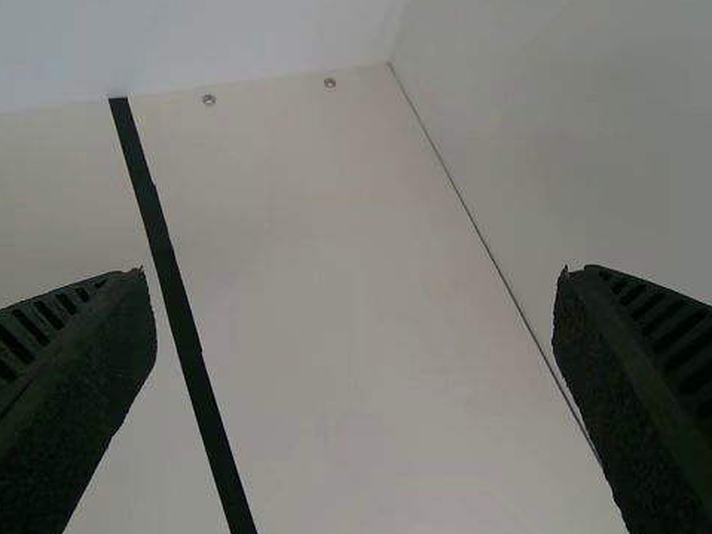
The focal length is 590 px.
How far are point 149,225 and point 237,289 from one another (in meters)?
0.10

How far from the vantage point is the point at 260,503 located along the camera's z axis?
0.46 metres

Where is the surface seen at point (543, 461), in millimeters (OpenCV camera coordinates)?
(168, 175, 519)

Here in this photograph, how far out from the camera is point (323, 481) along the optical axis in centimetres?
48.0

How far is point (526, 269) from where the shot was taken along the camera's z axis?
0.57 meters

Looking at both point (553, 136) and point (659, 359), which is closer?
point (659, 359)

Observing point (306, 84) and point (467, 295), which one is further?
point (306, 84)

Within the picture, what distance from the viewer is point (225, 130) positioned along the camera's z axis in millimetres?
623

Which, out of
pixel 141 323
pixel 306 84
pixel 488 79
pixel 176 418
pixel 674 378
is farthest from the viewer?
pixel 306 84

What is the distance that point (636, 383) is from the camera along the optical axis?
7.8 centimetres

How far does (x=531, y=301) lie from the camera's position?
0.57m

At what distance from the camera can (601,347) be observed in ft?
0.29

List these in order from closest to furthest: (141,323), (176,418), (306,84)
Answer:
(141,323) → (176,418) → (306,84)

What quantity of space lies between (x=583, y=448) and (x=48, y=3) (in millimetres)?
612

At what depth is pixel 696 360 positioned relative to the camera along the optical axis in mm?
79

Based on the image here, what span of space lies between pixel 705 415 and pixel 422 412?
1.514ft

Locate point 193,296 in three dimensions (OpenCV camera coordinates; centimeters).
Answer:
(-14.3, 2.6, 53.2)

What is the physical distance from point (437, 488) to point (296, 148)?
1.204 feet

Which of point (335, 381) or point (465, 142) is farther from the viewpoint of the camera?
point (465, 142)

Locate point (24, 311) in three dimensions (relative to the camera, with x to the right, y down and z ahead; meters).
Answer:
(-0.053, 0.007, 0.096)

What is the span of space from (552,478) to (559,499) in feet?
0.06

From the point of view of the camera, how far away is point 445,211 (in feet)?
2.06

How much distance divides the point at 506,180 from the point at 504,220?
42 mm
